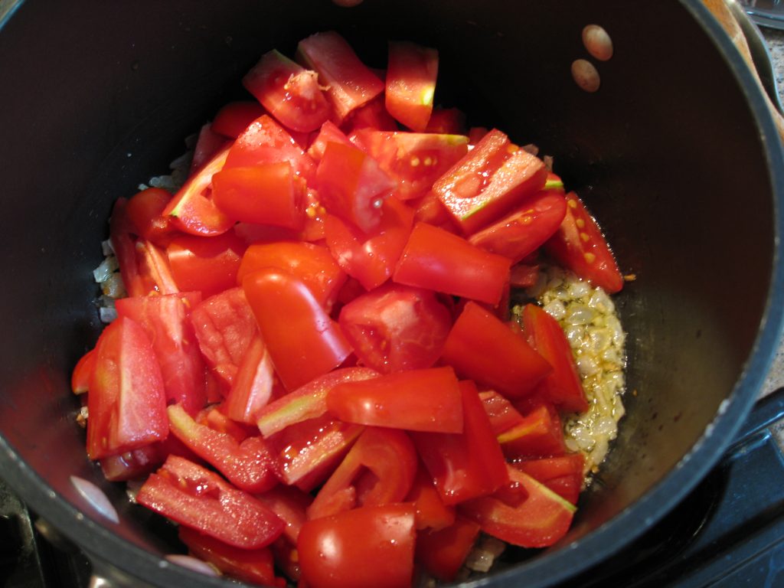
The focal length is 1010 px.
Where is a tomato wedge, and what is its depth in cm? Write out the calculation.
Pixel: (125, 393)
Opposite edges: (122, 452), (129, 319)
Apparent size = √((129 - 122)² + (452 - 319)²) = 133 px
True size ≈ 4.4 cm
Depth = focal length · true size / apparent size = 1010 · 4.4 / 133 = 33.4 cm
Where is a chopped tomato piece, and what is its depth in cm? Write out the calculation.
Pixel: (208, 504)
Opposite edges: (149, 478), (278, 535)
Apparent size = √((278 - 149)² + (535 - 478)²) = 141 px
True size ≈ 4.6 cm
Depth = focal length · true size / apparent size = 1010 · 4.6 / 141 = 33.0 cm
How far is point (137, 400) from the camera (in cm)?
33.5
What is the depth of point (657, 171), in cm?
35.9
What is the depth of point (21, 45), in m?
0.328
